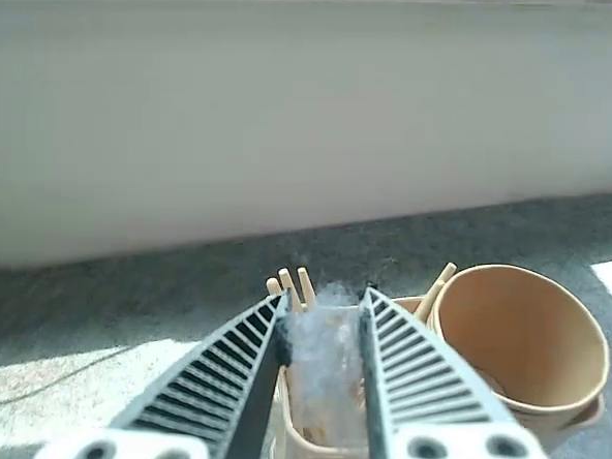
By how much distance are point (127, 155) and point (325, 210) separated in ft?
0.679

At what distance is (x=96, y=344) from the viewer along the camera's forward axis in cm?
39.1

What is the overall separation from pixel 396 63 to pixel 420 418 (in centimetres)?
36.0

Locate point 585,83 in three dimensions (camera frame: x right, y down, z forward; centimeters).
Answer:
(27.9, -14.6, 46.5)

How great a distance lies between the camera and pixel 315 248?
0.492 meters

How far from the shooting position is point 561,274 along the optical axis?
49.2 cm

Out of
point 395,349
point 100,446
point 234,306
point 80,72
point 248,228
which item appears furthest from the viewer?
point 248,228

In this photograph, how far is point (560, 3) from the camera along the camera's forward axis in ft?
1.233

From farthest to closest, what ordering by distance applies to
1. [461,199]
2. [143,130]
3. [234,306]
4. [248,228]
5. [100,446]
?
[461,199]
[248,228]
[234,306]
[143,130]
[100,446]

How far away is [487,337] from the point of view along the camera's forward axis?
255mm

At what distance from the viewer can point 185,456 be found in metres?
0.073

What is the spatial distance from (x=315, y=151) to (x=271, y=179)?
0.051 meters

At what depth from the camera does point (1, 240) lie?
0.421 meters

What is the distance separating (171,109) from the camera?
1.217 feet

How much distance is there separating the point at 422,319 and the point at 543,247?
14.07 inches

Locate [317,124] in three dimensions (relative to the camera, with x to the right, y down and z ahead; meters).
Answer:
(0.011, -0.095, 0.420)

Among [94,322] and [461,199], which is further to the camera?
[461,199]

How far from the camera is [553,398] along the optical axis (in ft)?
0.747

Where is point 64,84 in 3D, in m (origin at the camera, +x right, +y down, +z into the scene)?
(-0.172, -0.104, 0.335)

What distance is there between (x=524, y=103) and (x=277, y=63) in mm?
260

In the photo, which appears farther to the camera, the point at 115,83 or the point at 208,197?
the point at 208,197

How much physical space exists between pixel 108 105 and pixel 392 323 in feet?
1.046
